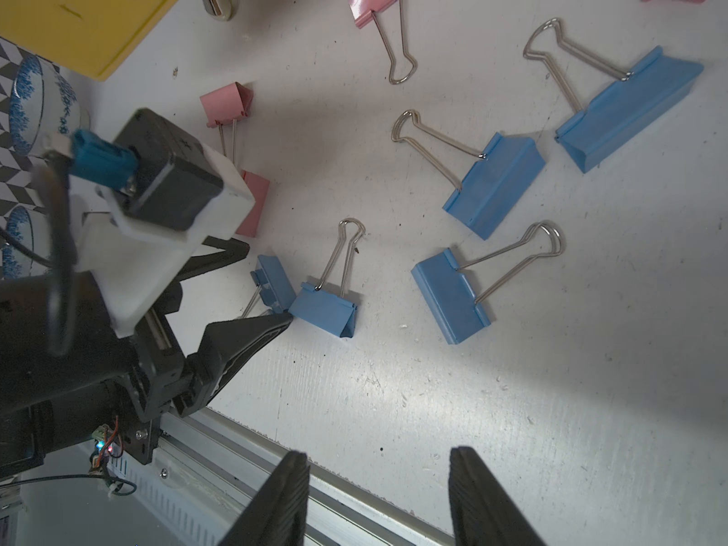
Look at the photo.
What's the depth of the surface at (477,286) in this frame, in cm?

The surface at (477,286) sits about 18.2 centimetres away.

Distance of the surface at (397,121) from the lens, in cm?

Around 20.5 centimetres.

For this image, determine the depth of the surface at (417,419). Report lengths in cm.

The surface at (417,419) sits about 19.3 centimetres away.

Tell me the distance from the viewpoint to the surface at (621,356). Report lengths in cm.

Maybe 15.3 centimetres.

